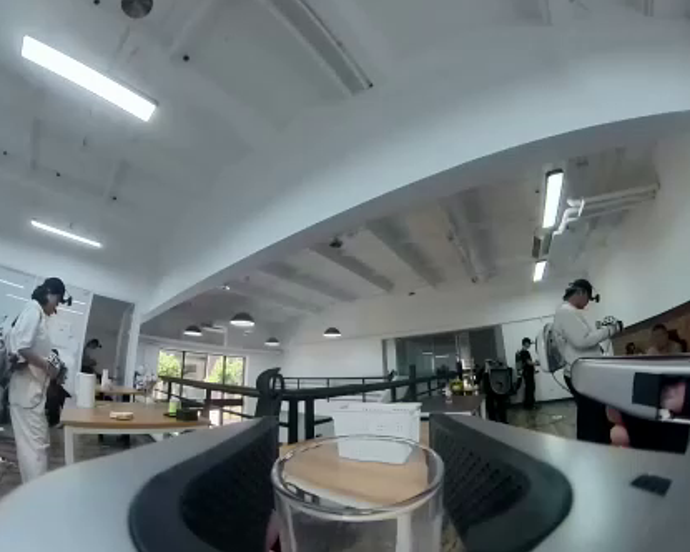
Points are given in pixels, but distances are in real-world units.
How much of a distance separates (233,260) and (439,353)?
610.0 cm

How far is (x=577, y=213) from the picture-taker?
2496 mm

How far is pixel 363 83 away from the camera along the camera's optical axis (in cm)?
195.5

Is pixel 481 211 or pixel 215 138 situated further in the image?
pixel 481 211

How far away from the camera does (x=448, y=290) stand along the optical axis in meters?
6.964

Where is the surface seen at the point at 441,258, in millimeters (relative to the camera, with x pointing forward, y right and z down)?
(5834, 2310, -442)

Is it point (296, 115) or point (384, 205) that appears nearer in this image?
point (384, 205)

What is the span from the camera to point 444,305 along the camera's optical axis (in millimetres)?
6864

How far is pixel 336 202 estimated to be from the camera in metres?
1.770

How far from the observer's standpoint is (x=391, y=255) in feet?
19.132

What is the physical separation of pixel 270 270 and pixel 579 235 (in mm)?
6725

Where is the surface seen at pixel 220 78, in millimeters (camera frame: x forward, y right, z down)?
(2044, -1233, -1965)

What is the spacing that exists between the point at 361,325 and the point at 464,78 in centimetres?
709.4

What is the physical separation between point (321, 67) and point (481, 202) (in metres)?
2.997

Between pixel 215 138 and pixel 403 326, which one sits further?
pixel 403 326

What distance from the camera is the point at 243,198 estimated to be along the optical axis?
2.834 meters

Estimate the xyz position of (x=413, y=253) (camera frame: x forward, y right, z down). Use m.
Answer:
(5.659, 1.554, -0.527)

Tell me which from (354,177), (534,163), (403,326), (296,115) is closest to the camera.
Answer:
(534,163)

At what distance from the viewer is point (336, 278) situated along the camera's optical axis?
702.8cm

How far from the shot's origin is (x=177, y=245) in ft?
13.585

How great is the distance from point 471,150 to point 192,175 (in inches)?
141.25

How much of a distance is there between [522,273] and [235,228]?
22.618 ft

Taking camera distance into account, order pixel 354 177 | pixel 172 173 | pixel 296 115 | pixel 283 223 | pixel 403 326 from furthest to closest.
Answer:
pixel 403 326 > pixel 172 173 > pixel 296 115 > pixel 283 223 > pixel 354 177
